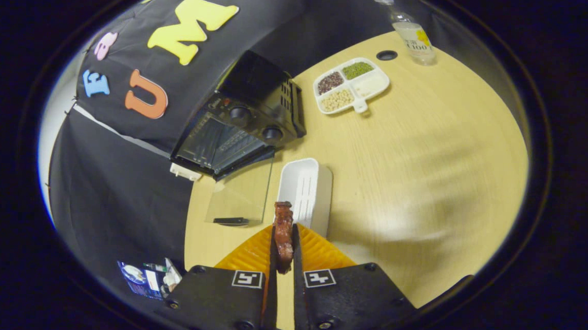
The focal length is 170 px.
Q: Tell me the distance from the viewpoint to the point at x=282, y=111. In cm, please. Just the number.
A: 29.8
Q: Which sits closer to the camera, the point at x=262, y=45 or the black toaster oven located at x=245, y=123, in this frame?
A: black toaster oven located at x=245, y=123
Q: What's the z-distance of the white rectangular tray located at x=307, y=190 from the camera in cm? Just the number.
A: 25.9
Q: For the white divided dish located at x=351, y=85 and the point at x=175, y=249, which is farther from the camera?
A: point at x=175, y=249
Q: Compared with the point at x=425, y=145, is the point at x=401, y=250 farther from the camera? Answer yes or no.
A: No
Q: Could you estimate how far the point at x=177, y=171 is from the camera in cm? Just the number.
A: 62.8
